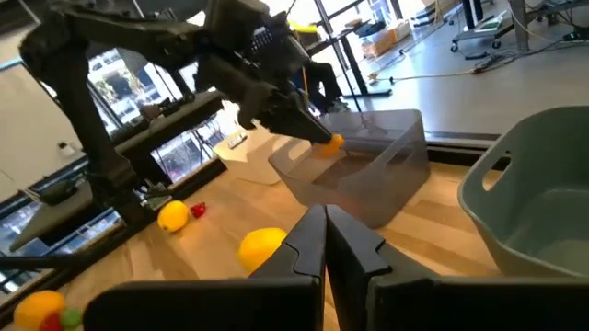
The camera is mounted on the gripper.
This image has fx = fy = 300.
Relative to the camera, the spot at pixel x=434, y=119 is deeper than the spot at pixel x=208, y=247 by 1833 millimetres.
The spot at pixel x=232, y=245 is farther from the camera than the spot at pixel x=560, y=141 by 199 millimetres.
From the viewpoint of this photo, the spot at pixel x=574, y=119 is 237 millimetres away.
For the spot at pixel x=221, y=189 versus the spot at pixel x=516, y=14, closer to the camera is the spot at pixel x=221, y=189.
Straight-line distance, the spot at pixel x=574, y=119 to the spot at pixel x=516, y=14: 3087 millimetres.
